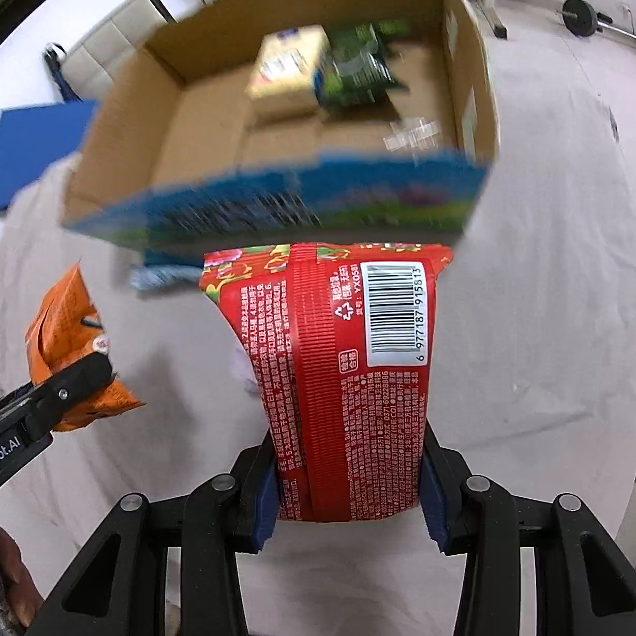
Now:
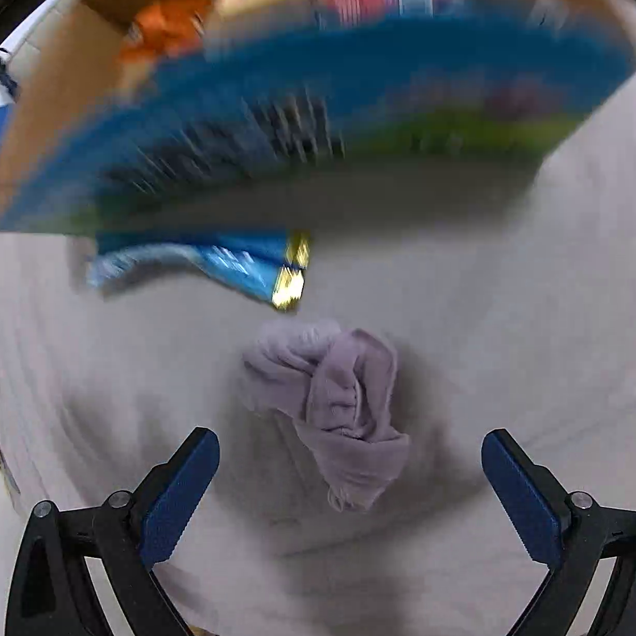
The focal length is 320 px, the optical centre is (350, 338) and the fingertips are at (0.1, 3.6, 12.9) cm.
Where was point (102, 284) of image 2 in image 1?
[144, 289]
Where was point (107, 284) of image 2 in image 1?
[148, 289]
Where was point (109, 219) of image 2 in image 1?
[157, 242]
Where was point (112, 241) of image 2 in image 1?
[156, 258]
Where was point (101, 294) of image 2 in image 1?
[141, 296]
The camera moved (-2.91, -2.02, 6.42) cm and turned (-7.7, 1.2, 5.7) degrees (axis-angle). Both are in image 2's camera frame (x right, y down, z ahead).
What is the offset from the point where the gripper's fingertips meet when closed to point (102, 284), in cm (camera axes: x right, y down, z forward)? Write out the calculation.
In image 1: (144, 289)
Lens distortion: too large to triangulate
Depth by eye ≈ 16.7 cm
Right of the camera ≈ -17.0 cm
Down from the camera ≈ -3.7 cm
Offset = (right, down, depth) - fingertips = (-17.0, -3.7, 16.7) - (0.1, 3.6, 12.9) = (-17.1, -7.3, 3.8) cm
Would closing now pinch that exact spot? no
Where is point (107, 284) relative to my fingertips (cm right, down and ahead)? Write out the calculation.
In image 1: (148, 289)
Lens distortion: too large to triangulate
Depth by eye ≈ 16.6 cm
Right of the camera ≈ -16.4 cm
Down from the camera ≈ -3.6 cm
Offset = (right, down, depth) - fingertips = (-16.4, -3.6, 16.6) - (0.1, 3.6, 12.9) = (-16.5, -7.2, 3.7) cm
Would closing now pinch that exact spot? no
